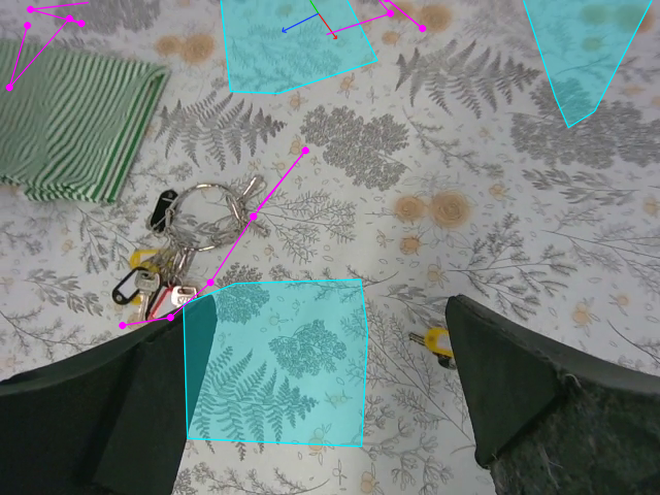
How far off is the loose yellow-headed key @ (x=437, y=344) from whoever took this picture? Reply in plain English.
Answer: Its depth is about 14.9 inches.
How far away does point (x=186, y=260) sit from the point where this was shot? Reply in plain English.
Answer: The depth is 17.0 inches.
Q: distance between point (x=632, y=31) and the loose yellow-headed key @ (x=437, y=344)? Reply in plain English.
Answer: I get 15.9 inches.
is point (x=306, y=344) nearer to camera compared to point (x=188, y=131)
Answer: yes
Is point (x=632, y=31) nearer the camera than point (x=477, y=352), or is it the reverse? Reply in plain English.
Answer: Point (x=477, y=352), by the look of it.
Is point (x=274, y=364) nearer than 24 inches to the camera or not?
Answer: yes
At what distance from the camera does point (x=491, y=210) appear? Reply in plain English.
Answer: Depth: 16.0 inches.
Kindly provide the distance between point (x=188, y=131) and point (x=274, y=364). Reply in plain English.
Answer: They're about 11.2 inches apart.
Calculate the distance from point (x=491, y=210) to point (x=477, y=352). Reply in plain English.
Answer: approx 12.6 inches
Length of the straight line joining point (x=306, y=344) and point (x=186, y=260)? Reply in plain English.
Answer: They're about 6.2 inches apart.
